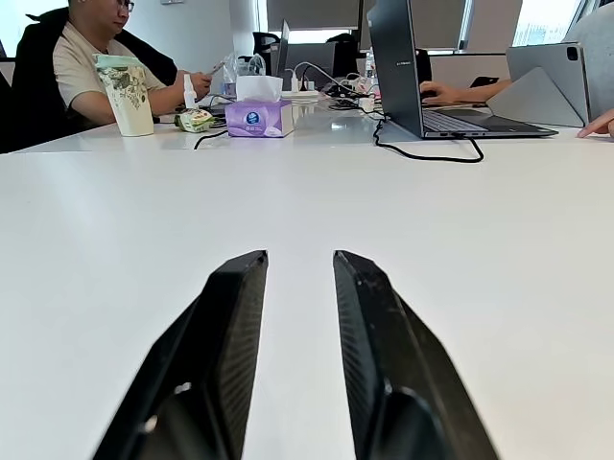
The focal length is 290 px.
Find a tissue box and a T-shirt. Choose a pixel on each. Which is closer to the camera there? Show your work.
Tissue box: at (247, 119), depth ≈ 59.8 cm
T-shirt: at (73, 53), depth ≈ 86.3 cm
Comparison: 59.8 < 86.3
Closer to the camera: tissue box
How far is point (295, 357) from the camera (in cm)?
14.1
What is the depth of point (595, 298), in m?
0.172
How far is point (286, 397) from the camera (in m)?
0.125
